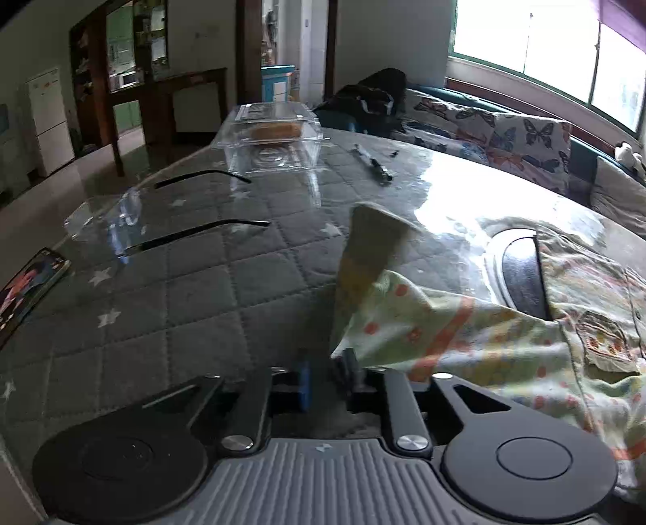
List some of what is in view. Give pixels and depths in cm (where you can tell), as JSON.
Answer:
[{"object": "clear box", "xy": [275, 137]}, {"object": "garment", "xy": [464, 335], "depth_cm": 18.9}, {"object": "pen", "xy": [374, 164], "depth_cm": 40.3}]

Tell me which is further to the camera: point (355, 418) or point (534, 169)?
point (534, 169)

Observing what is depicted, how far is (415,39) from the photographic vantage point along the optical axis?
4.610 feet

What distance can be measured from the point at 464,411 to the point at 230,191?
1.109 ft

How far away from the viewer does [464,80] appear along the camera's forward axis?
1841mm

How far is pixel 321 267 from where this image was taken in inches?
9.46

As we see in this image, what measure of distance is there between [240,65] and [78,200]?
1772mm

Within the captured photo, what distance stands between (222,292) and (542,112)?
2.516 meters

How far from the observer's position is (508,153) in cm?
142.0

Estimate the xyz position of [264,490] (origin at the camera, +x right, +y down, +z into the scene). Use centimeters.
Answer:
(-1.1, 3.8, 4.6)

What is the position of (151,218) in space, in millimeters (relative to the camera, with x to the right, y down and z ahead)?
(-194, -74, 290)

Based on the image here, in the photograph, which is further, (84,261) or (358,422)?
(84,261)

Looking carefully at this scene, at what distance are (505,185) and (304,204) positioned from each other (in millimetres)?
356

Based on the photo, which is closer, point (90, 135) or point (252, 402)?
point (252, 402)

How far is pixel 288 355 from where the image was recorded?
0.589 ft

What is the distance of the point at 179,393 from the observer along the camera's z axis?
0.261ft

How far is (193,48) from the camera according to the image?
1.843 metres

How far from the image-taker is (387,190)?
0.354 m
